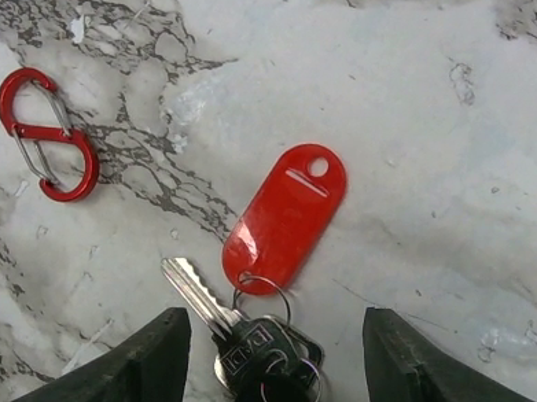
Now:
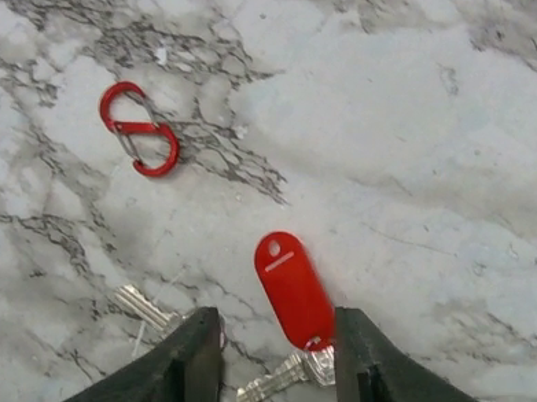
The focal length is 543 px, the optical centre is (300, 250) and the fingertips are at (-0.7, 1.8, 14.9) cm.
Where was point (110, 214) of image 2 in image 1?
[16, 246]
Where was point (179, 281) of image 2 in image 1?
[101, 340]
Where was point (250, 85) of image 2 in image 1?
[192, 78]
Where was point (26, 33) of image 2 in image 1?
out of view
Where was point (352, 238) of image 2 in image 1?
[319, 298]
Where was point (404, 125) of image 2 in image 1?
[396, 145]
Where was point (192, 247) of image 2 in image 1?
[118, 296]
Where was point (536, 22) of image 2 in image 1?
out of view
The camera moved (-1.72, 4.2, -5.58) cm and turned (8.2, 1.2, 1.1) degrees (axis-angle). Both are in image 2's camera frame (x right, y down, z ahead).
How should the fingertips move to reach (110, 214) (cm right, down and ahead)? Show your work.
Same point in image 1: (16, 246)
Lens distortion: small
Corrected for the turn = (16, 246) rotated by (-8.2, -1.2, -1.1) degrees = (-1, 330)
Parallax in y = 330 - 214 = 116 px
Pixels from centre = 330 - 250 = 80 px
Depth = (focal length · move down - pixels from centre · move ahead) / parallax = (543 · 4.2 - 80 · (-5.58)) / 116 = (2280.6 - (-446.4)) / 116 = 2727 / 116 = 23.5 cm
Right of the camera = (x - centre x) · depth / focal length = (110 - 300) · 23.5 / 543 = -8.2 cm
Down from the camera = (y - centre y) · depth / focal length = (214 - 250) · 23.5 / 543 = -1.6 cm
Offset = (right, down, depth) - fingertips = (-8.2, -1.6, 23.5) - (-0.7, 1.8, 14.9) = (-7.5, -3.4, 8.6) cm
Between the fingers? no
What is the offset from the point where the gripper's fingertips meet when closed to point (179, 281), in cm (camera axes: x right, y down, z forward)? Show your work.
Same point in image 1: (101, 340)
Lens distortion: small
Corrected for the turn = (101, 340) rotated by (-8.2, -1.2, -1.1) degrees = (83, 428)
Parallax in y = 428 - 281 = 147 px
Pixels from centre = 428 - 250 = 178 px
Depth = (focal length · move down - pixels from centre · move ahead) / parallax = (543 · 4.2 - 178 · (-5.58)) / 147 = (2280.6 - (-993.24)) / 147 = 3273.84 / 147 = 22.3 cm
Right of the camera = (x - centre x) · depth / focal length = (179 - 300) · 22.3 / 543 = -5.0 cm
Down from the camera = (y - centre y) · depth / focal length = (281 - 250) · 22.3 / 543 = 1.3 cm
Offset = (right, down, depth) - fingertips = (-5.0, 1.3, 22.3) - (-0.7, 1.8, 14.9) = (-4.3, -0.5, 7.4) cm
Between the fingers? no
